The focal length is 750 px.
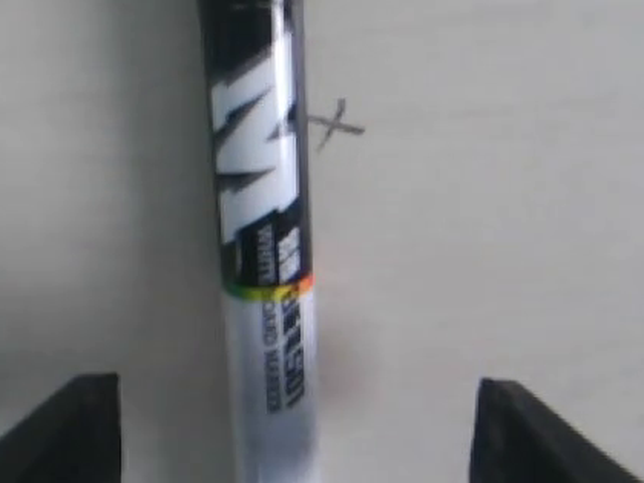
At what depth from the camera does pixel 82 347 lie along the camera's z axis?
0.434 feet

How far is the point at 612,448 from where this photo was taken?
15.1cm

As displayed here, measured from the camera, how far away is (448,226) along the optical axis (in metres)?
0.129

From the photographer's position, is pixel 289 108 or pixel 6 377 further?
pixel 6 377

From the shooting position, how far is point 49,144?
0.118 m

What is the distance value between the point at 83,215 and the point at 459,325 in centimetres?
6.8

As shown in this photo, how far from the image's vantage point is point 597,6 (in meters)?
0.118

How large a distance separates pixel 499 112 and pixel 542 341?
44mm

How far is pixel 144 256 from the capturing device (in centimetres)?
12.7

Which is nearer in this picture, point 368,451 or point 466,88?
point 466,88

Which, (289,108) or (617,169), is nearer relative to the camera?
(289,108)

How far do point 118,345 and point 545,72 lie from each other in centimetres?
8.5

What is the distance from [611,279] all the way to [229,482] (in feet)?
0.263

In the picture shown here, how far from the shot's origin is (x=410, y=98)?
0.120 m

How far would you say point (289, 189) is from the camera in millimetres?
110

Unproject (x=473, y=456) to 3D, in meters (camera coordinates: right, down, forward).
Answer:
(0.024, 0.034, 0.121)

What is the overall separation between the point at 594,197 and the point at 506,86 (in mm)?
25

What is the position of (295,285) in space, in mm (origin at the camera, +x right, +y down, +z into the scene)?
(-4, 7, 116)

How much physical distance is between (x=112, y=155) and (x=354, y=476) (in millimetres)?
77

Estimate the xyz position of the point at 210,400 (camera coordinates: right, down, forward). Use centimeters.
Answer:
(-2.1, 2.9, 13.9)

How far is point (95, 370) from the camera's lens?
13.4cm
